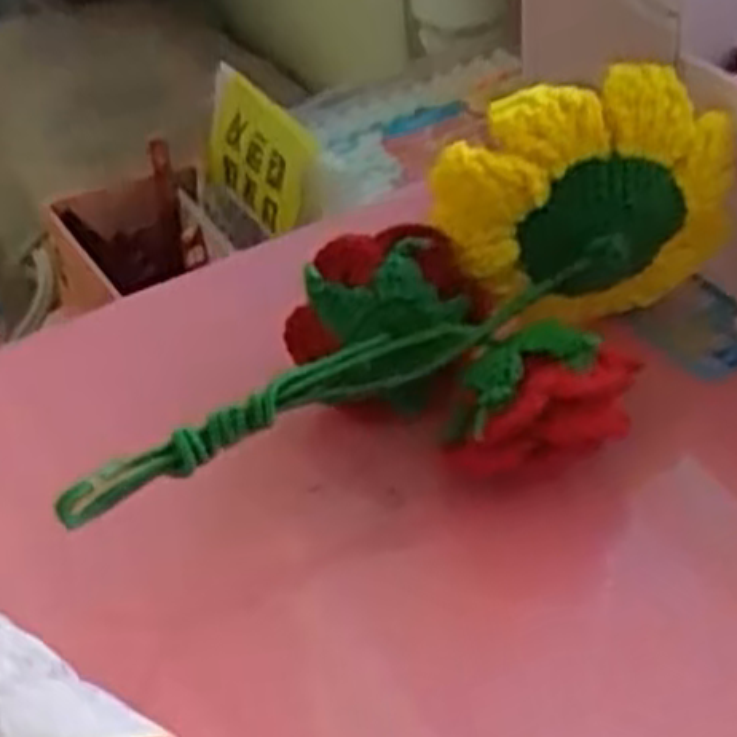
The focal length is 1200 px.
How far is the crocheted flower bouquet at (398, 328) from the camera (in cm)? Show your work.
Opposite edges: (79, 528), (624, 64)
Actual span ≈ 23.2 cm
Span in the image = √((624 - 79)² + (528 - 64)²) = 716 px
Distance = focal length × actual span / span in the image = 1200 × 23.2 / 716 = 38.9 cm
